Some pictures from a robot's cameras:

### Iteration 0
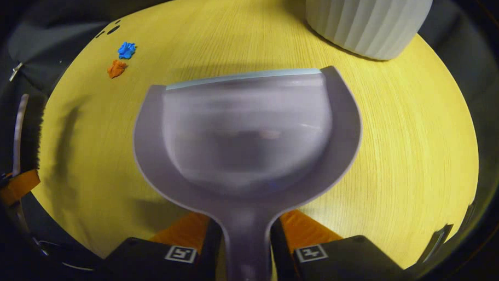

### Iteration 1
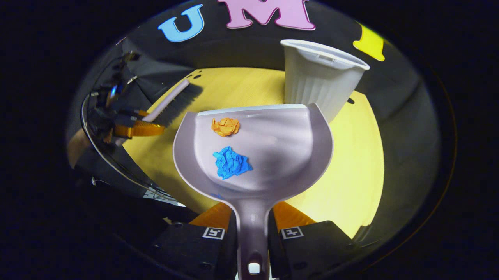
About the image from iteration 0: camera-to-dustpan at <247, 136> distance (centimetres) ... 16
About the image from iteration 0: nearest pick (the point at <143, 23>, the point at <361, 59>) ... point at <361, 59>
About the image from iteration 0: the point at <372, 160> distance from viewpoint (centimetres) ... 15
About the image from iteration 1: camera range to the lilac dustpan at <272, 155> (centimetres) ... 16
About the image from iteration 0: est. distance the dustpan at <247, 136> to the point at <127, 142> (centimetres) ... 14
